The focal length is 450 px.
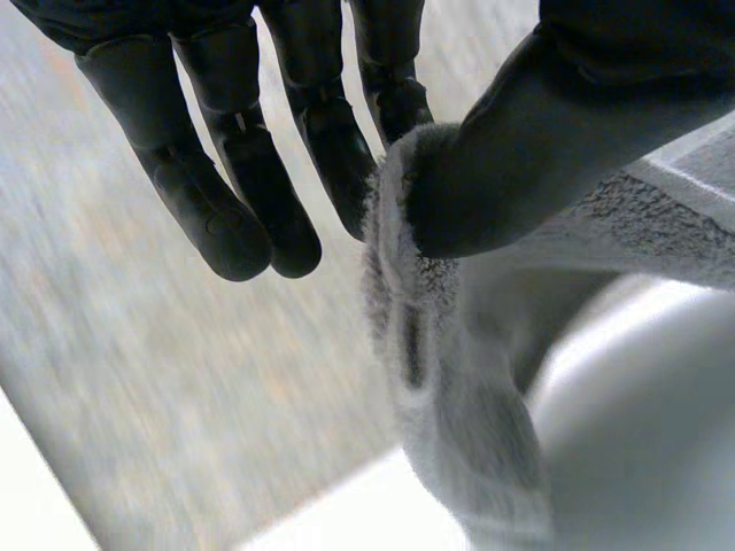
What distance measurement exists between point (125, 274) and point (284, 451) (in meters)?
0.281

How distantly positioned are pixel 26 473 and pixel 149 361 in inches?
6.10

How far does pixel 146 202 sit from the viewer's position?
0.524m

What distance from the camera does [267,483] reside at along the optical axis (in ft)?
1.788

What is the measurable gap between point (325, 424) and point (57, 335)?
32.4 cm

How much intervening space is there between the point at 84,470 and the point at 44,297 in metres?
0.200

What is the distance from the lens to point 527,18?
24.29 inches

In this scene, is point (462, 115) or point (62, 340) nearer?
point (62, 340)

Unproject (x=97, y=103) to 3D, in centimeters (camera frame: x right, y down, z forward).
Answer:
(-31.3, -20.3, 51.5)

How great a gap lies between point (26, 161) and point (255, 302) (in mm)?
298

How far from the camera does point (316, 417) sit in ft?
1.826

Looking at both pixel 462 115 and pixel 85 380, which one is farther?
pixel 462 115

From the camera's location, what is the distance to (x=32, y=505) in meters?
0.445

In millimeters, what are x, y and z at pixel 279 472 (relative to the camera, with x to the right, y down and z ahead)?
(-109, 236, 548)

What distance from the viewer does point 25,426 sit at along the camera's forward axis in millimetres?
485

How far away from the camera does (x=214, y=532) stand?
0.533 meters

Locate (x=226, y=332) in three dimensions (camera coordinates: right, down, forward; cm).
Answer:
(-17.0, 6.3, 53.9)

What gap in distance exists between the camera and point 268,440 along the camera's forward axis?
0.546 m

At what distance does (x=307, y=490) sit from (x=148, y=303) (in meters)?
0.296

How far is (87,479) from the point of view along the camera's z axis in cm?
50.7
